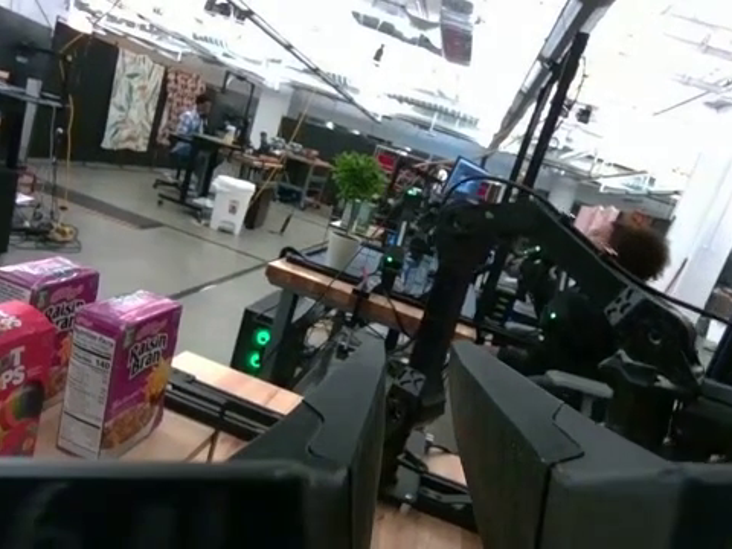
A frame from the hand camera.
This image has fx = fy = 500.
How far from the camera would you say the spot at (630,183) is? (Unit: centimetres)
483.3
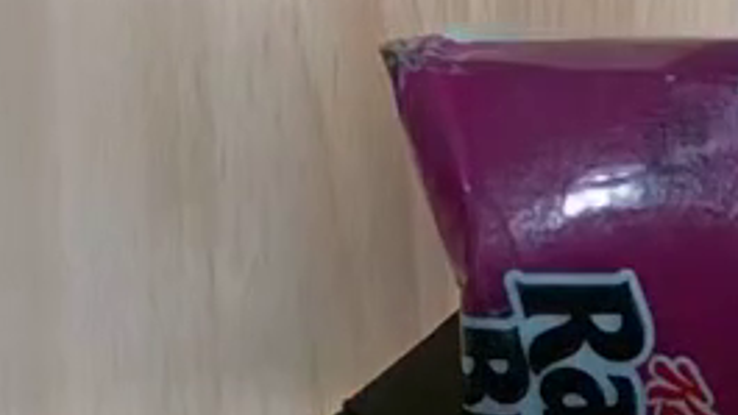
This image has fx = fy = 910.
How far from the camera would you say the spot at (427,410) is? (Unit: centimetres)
7.4
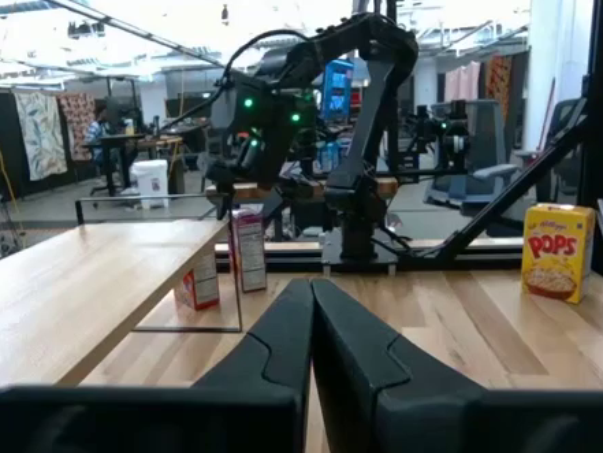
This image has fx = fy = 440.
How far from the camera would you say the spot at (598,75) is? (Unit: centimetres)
66.7
